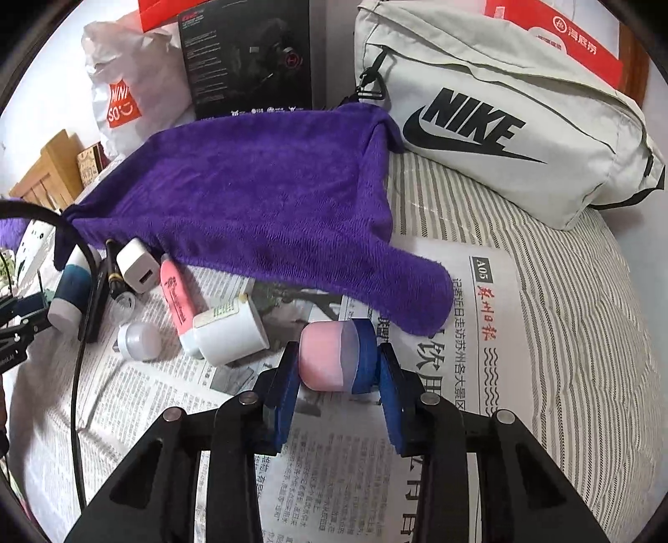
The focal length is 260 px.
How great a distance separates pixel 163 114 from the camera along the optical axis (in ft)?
0.906

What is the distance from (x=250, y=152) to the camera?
24.8 centimetres

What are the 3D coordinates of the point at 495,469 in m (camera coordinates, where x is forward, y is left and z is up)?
(0.045, -0.041, -0.048)

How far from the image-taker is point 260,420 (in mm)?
67

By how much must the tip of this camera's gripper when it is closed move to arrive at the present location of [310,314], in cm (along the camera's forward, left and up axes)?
(1.2, 1.7, 2.0)

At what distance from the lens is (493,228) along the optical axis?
18.7 centimetres

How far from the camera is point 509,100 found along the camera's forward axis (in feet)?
0.465

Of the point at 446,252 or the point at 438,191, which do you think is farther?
the point at 438,191

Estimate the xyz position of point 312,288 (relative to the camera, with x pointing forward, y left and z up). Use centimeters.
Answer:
(15.0, 1.6, -0.2)

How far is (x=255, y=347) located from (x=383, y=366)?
0.062m

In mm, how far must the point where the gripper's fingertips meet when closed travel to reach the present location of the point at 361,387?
26

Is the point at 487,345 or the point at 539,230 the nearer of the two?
the point at 487,345

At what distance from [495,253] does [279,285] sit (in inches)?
5.88

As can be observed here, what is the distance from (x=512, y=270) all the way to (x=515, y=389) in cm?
8.2

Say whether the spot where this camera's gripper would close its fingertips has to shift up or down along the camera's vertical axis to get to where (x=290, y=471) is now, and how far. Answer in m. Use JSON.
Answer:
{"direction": "down", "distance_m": 0.048}

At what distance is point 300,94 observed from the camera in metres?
0.289

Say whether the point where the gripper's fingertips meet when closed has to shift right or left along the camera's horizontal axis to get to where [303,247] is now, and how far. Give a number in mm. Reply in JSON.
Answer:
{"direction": "left", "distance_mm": 19}

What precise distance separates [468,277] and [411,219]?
6.6 cm

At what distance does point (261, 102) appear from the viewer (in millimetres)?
301

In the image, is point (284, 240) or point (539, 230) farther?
point (539, 230)

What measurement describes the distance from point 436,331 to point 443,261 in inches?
1.97

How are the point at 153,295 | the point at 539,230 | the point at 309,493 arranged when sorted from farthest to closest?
1. the point at 539,230
2. the point at 153,295
3. the point at 309,493

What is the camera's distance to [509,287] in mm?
143

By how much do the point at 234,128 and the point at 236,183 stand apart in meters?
0.119

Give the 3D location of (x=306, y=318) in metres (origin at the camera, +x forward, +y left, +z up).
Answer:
(0.140, 0.019, -0.018)

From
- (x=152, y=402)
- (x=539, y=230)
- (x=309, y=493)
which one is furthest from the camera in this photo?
(x=539, y=230)

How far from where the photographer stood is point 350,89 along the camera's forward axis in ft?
1.124
